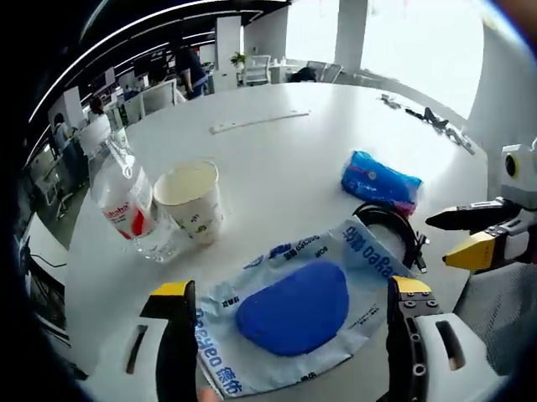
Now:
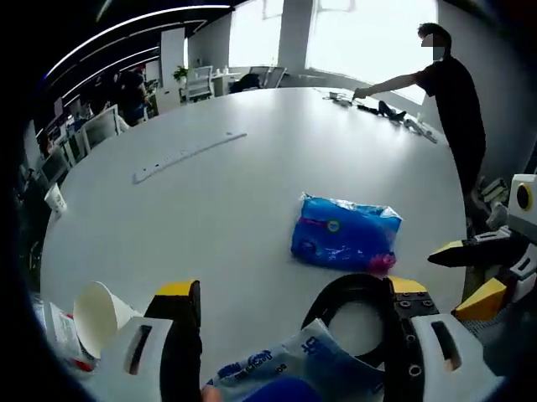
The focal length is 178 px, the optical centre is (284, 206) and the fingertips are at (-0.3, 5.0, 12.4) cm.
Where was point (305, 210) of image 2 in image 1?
[354, 160]
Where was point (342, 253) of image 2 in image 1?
[376, 194]
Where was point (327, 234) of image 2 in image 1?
[367, 180]
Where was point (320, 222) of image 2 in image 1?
[363, 171]
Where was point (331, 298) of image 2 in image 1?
[365, 215]
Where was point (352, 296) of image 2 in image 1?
[379, 218]
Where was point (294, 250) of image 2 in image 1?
[343, 184]
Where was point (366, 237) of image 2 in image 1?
[394, 187]
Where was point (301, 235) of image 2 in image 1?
[349, 176]
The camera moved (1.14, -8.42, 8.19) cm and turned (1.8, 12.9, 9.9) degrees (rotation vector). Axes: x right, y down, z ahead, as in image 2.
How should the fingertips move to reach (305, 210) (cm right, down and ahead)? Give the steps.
Match in image 1: (354, 160)
Lens distortion: too large to triangulate
Depth ≈ 19.8 cm
Right of the camera = (x − centre x) × depth / focal length = (305 − 284) × 19.8 / 178 = 2.3 cm
Down from the camera = (y − centre y) × depth / focal length = (210 − 206) × 19.8 / 178 = 0.4 cm
From the fingertips = (right, down, depth) − fingertips = (2.3, 0.4, 19.8) − (-0.3, 5.0, 12.4) = (2.6, -4.6, 7.4) cm
Is that point where the fingertips would close? no
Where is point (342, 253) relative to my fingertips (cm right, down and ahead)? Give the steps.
Match in image 1: (376, 194)
Lens distortion: too large to triangulate
Depth ≈ 19.1 cm
Right of the camera ≈ 6.6 cm
Down from the camera ≈ 5.3 cm
From the fingertips = (right, down, depth) − fingertips = (6.6, 5.3, 19.1) − (-0.3, 5.0, 12.4) = (6.9, 0.3, 6.7) cm
Is that point where the fingertips would close? no
